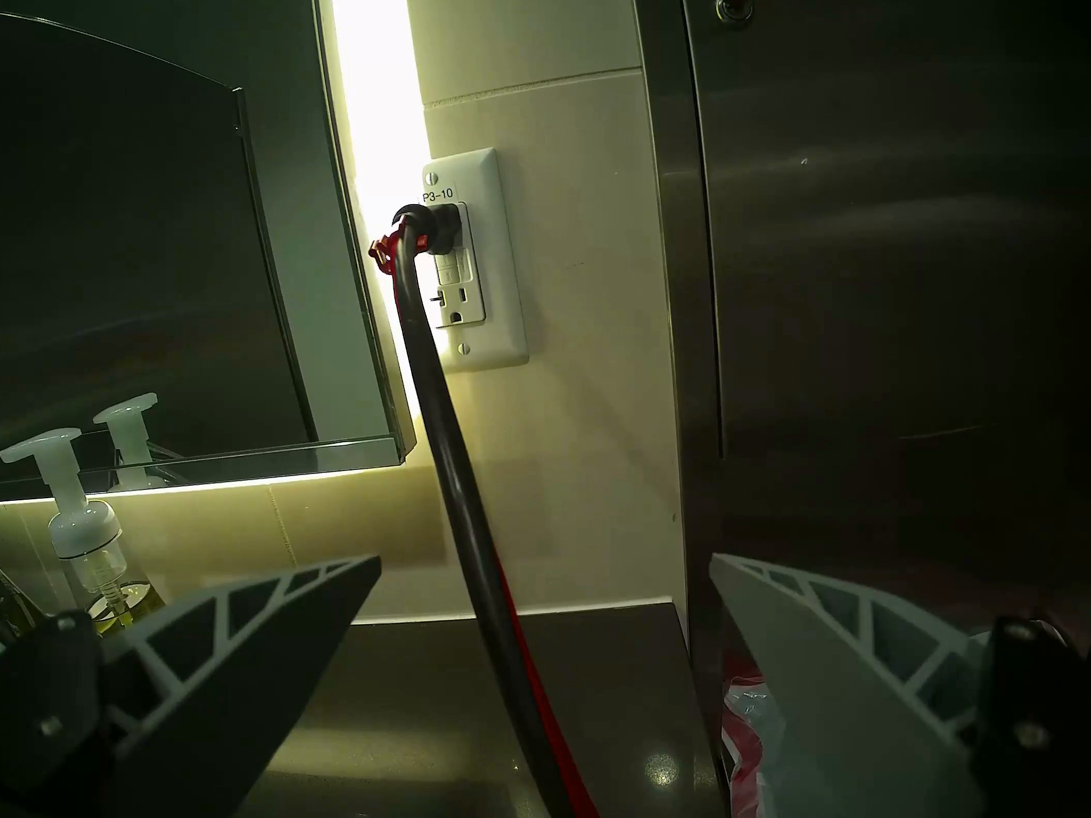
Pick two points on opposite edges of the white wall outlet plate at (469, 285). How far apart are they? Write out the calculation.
Real span ≈ 12.1 cm
Edges: (447, 157), (482, 368)
Span in the image = √((482 - 447)² + (368 - 157)²) = 214 px
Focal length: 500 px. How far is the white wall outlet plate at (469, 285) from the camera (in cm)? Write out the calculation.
Depth = focal length × real span / span in the image = 500 × 12.1 / 214 = 28.3 cm
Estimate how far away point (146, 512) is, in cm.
36.1
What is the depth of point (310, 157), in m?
0.221
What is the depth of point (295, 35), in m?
0.204
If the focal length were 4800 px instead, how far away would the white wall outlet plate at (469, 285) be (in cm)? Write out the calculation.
Depth = focal length × real span / span in the image = 4800 × 12.1 / 214 = 271.4 cm
